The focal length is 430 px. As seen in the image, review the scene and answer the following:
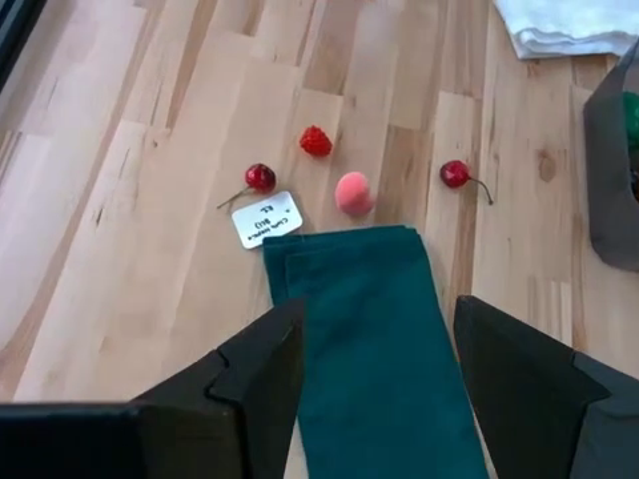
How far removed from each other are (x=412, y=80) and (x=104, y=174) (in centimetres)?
28.2

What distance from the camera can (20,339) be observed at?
1.019 feet

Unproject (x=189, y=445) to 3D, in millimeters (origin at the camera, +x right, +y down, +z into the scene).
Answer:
(-13, 21, 45)

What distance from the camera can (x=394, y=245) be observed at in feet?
1.114

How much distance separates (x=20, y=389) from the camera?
0.985ft

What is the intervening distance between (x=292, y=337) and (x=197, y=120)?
0.329 metres

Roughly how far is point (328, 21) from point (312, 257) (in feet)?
0.802

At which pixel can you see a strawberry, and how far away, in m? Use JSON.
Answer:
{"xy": [314, 139], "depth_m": 0.357}

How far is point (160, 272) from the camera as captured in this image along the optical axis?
0.332 metres

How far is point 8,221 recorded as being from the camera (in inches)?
13.23

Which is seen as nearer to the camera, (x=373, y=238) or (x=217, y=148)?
(x=373, y=238)

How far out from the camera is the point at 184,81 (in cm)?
38.7

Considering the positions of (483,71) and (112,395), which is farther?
(483,71)

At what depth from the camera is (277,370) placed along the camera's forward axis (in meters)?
0.076

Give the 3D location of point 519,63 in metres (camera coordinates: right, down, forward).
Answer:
(0.204, -0.179, 0.424)

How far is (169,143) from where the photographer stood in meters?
0.367

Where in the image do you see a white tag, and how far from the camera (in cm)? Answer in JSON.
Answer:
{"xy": [268, 220], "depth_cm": 34.8}

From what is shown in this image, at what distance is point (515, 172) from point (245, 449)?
38.5 cm

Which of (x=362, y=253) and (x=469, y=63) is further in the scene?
(x=469, y=63)
